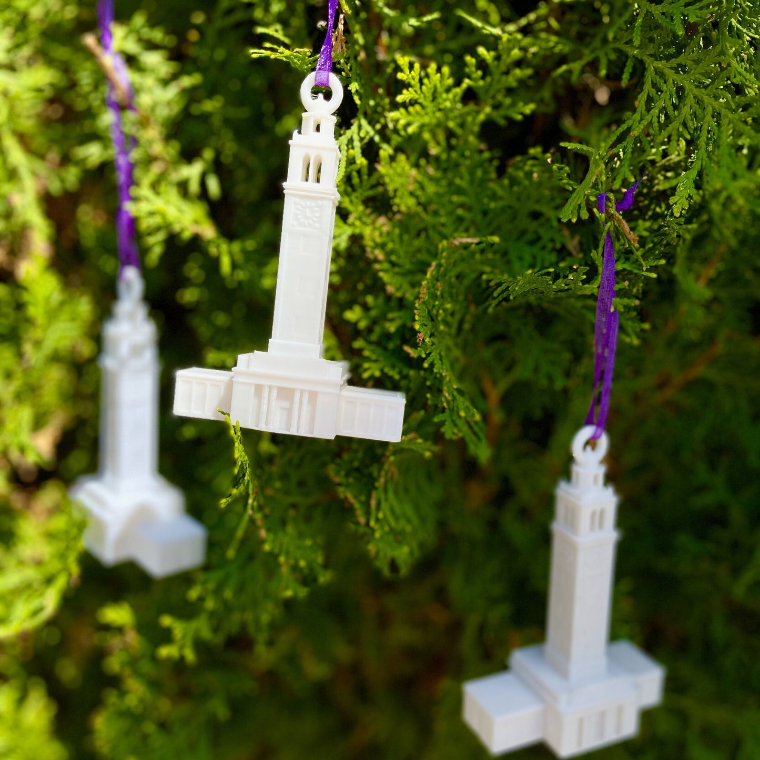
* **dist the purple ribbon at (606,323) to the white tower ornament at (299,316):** 3.3 in.
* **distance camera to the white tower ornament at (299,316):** 10.7 in.
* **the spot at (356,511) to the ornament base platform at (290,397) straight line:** 2.4 in.
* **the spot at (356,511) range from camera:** 12.6 in.
